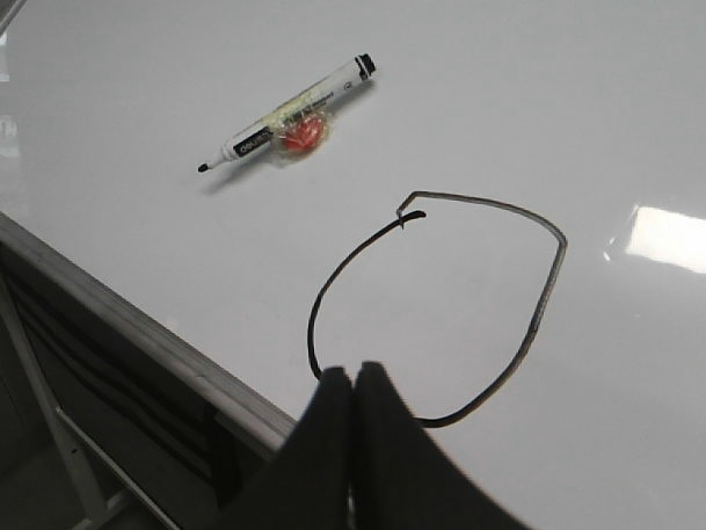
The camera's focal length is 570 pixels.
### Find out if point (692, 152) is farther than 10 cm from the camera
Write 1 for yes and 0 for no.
1

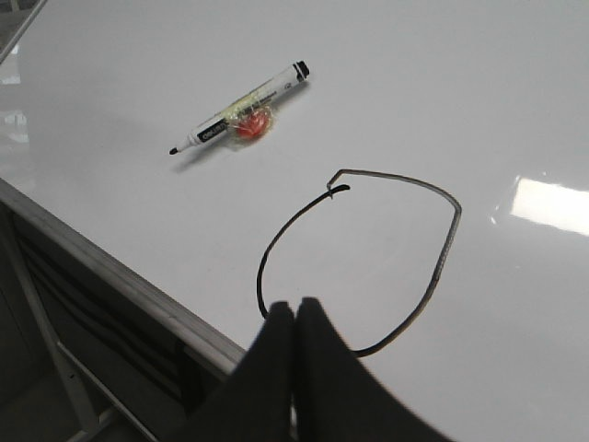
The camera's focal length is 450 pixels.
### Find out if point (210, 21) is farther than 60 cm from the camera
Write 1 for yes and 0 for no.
0

